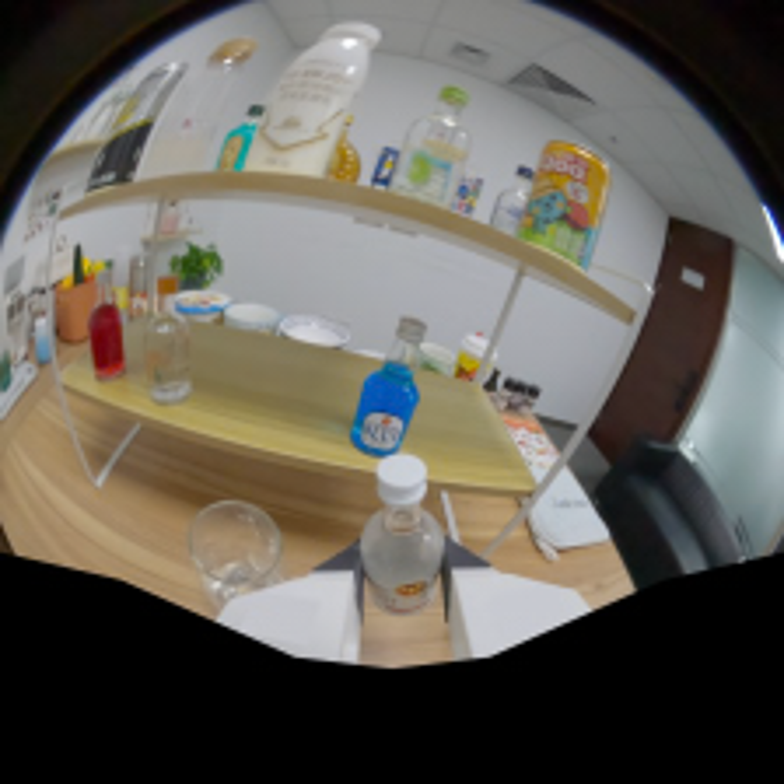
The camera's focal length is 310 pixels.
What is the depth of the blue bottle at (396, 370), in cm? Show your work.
Actual size ≈ 9.5 cm
Edges: (374, 452), (411, 320)
Size in pixels = √((411 - 374)² + (452 - 320)²) = 137 px
Depth = focal length · actual size / size in pixels = 310 · 9.5 / 137 = 21.5 cm
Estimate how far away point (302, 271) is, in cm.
180.0
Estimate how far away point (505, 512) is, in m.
0.425
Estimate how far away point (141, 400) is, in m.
0.185
